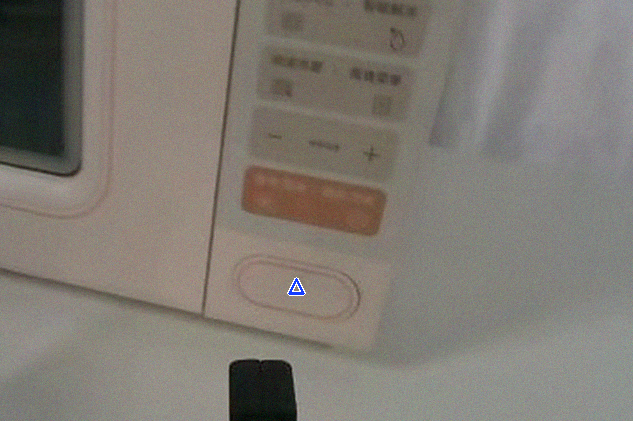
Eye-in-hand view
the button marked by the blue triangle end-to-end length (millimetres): 57
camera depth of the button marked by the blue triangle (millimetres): 299
